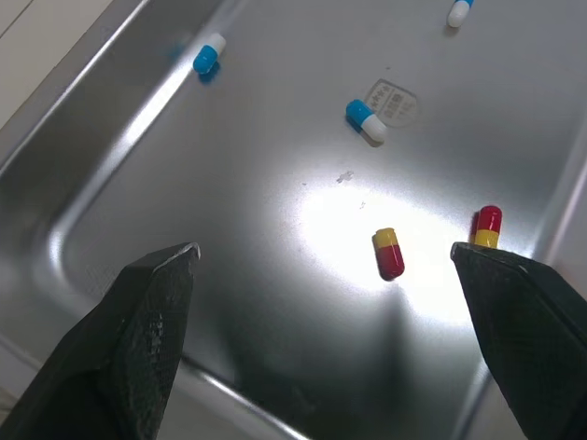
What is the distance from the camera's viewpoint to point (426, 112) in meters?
0.153

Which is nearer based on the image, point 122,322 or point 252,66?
point 122,322

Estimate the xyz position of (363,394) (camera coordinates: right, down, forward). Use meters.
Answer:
(0.023, 0.058, 0.121)

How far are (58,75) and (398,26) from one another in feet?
0.465

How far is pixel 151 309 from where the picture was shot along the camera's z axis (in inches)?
2.73

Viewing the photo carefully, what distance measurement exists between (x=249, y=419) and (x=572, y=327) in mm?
97

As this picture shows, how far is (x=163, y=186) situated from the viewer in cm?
14.8

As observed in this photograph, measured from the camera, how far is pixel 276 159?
15.0cm

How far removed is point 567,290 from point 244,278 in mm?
97

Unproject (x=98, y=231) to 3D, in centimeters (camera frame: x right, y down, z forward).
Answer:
(-7.5, 0.5, 14.3)

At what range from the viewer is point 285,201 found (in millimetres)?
144

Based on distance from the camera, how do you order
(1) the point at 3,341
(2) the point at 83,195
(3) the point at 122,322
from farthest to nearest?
(2) the point at 83,195, (1) the point at 3,341, (3) the point at 122,322

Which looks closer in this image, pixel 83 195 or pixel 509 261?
pixel 509 261

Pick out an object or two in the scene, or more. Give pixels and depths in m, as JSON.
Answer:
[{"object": "red-yellow capsule", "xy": [388, 253], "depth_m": 0.132}]

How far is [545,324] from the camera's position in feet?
0.210

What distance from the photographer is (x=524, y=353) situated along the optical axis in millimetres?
70

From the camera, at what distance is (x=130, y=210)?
145mm

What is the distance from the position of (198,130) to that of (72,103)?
1.82 inches
